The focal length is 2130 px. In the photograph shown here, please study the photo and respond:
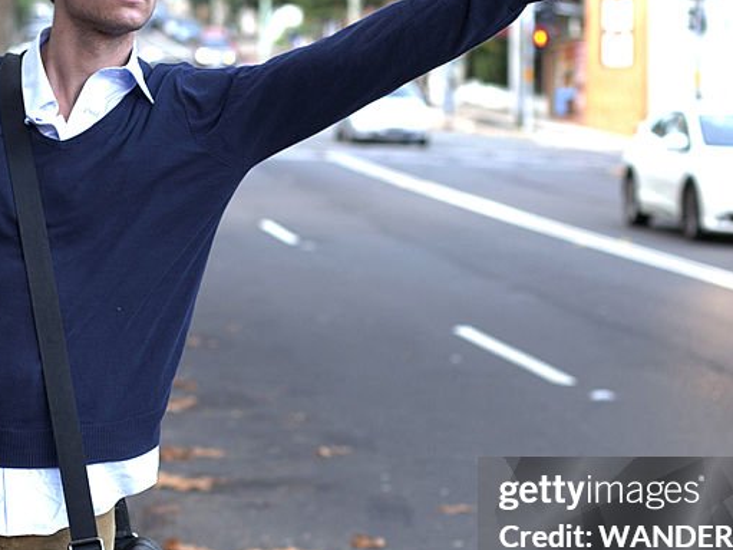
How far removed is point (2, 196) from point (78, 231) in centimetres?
13

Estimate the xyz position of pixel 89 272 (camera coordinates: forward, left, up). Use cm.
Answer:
(339, 44, 0)

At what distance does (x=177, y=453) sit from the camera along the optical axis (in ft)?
33.4

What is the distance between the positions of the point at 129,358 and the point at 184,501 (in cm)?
568

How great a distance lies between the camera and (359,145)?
153ft

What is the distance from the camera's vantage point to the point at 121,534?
3632 millimetres

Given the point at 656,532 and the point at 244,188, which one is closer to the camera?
the point at 656,532

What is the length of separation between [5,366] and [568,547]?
3549 mm

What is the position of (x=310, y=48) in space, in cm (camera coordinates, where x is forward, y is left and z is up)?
(338, 9, 36)

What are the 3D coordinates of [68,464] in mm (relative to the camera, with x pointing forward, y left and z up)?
(3373, 475, -301)

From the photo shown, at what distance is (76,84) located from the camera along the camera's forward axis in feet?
11.3

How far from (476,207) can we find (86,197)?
80.0ft

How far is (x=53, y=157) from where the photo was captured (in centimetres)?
338

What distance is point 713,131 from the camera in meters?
22.6

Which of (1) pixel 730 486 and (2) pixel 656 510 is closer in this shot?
(2) pixel 656 510

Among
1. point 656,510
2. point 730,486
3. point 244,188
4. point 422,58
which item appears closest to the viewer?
point 422,58

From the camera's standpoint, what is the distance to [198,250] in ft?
11.6

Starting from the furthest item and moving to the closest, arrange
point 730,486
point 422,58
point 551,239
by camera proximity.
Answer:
point 551,239, point 730,486, point 422,58

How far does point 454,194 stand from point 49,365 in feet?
88.8

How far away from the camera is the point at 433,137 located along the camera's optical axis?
176 feet

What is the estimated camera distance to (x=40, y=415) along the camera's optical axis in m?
3.38

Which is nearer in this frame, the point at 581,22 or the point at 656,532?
the point at 656,532

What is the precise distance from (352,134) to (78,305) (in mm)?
44010
